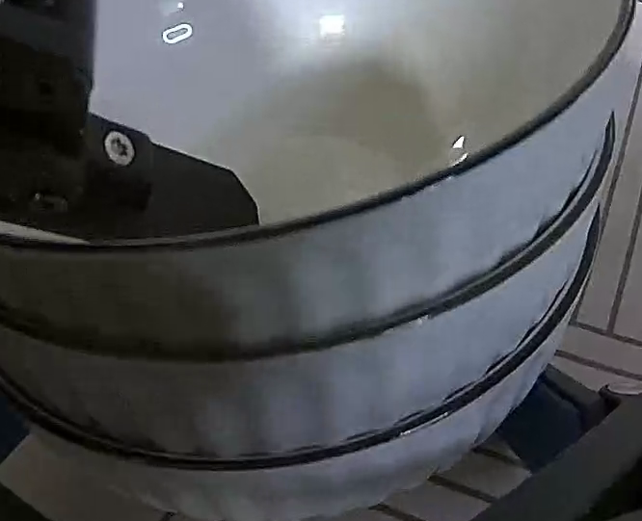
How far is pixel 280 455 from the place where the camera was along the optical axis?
3.61 inches

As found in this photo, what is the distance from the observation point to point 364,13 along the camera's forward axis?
0.162 metres

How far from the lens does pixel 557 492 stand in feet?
0.233

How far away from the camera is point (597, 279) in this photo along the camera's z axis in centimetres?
17.6

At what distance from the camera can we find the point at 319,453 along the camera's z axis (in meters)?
0.092

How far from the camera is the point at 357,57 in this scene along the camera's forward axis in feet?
0.543

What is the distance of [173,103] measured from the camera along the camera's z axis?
0.164 metres

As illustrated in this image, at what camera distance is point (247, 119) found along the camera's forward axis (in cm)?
17.0

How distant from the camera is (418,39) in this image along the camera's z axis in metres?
0.157
